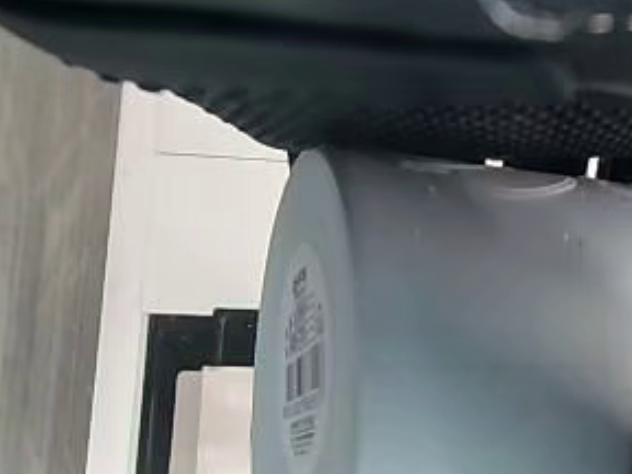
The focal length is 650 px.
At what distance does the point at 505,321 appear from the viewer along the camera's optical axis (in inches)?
2.62

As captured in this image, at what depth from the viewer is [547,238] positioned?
72 millimetres

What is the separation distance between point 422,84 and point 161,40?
2.2 cm

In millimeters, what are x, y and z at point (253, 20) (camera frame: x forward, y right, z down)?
(57, -4, -17)

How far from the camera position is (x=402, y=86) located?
2.46 inches

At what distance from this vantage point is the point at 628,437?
0.203ft

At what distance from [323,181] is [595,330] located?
37 millimetres

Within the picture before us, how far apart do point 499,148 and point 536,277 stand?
2.0 cm

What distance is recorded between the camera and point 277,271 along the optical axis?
0.097 metres

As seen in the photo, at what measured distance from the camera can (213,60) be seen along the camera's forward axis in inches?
2.45

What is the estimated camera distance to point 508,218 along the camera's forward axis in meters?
0.074

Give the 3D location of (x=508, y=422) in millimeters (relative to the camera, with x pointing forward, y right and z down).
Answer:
(64, 19, 19)

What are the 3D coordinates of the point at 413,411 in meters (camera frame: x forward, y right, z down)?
(0.065, 0.010, 0.018)

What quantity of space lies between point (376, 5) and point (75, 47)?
0.028 metres

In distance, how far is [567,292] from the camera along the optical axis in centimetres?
6.8

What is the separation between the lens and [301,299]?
0.085 metres

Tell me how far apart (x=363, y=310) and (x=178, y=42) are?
29 mm
